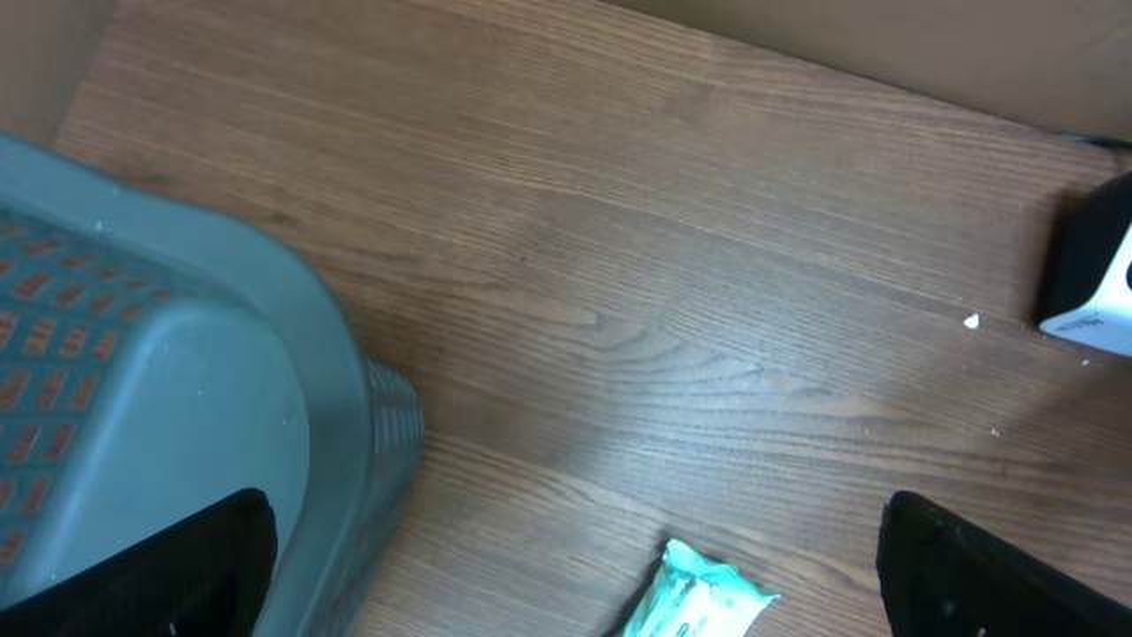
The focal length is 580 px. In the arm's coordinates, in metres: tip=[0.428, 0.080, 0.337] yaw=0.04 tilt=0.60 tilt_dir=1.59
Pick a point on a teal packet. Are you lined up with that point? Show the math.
Teal packet: pixel (701, 602)
Spot straight below the gripper: (558, 430)
Error right in the picture: about 0.098 m
Error up in the picture: about -0.113 m
Picture right, in the arm's axes = (cos(yaw), sin(yaw)) = (cos(0.04), sin(0.04)) = (0.999, 0.040)
Picture up, in the arm's axes = (-sin(yaw), cos(yaw)) = (-0.040, 0.999)
Move = error right * picture right + error up * picture up = 0.098 * (0.999, 0.040) + (-0.113) * (-0.040, 0.999) = (0.102, -0.109) m
New position = tip + move = (0.428, 0.080) + (0.102, -0.109) = (0.530, -0.029) m
Length of the move = sqrt(0.102^2 + (-0.109)^2) = 0.149 m
Lined up (within 0.02 m)? 0.149 >= 0.02, so no
